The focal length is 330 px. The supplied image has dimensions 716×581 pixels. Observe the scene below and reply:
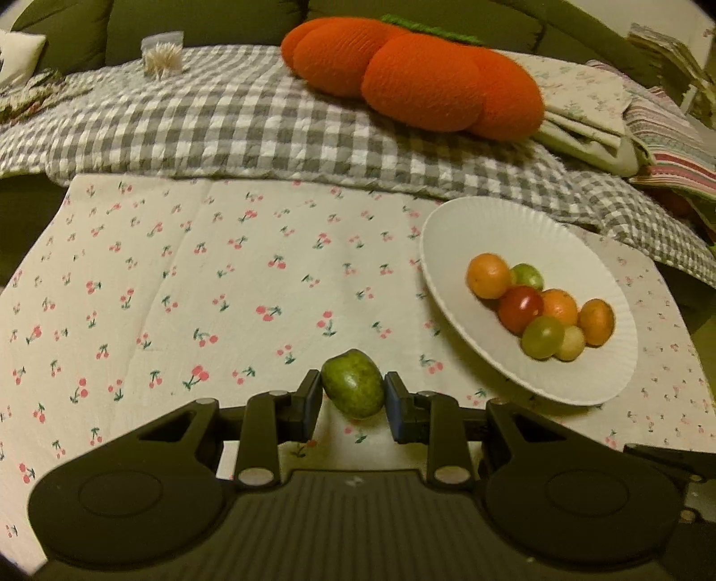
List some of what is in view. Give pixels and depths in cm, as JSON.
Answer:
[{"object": "grey checked blanket", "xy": [269, 124], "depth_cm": 29.2}, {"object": "dark green oval fruit", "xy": [354, 384], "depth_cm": 14.1}, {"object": "big orange pumpkin cushion", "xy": [416, 75], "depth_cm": 25.6}, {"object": "cherry-print cloth", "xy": [202, 276], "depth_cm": 22.6}]

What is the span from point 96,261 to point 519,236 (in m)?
0.38

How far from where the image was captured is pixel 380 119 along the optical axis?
319 millimetres

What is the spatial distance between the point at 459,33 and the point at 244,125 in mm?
620

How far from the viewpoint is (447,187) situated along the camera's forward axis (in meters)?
0.32

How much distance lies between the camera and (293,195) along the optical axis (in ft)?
0.98

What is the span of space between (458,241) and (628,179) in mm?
499

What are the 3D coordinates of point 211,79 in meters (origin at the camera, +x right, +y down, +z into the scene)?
(-0.179, -0.279, 0.326)

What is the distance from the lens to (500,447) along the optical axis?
73 millimetres

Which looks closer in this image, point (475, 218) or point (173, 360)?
point (173, 360)

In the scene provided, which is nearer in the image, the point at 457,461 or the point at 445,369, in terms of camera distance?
the point at 457,461

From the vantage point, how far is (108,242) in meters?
0.23

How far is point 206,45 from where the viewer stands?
0.55 m

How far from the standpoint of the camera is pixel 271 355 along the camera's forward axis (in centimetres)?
19.8

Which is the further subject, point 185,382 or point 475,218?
point 475,218

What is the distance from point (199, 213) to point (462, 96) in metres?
0.27

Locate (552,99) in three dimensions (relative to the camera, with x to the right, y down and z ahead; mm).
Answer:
(346, -350, 423)

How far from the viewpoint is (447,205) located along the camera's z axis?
26.4cm
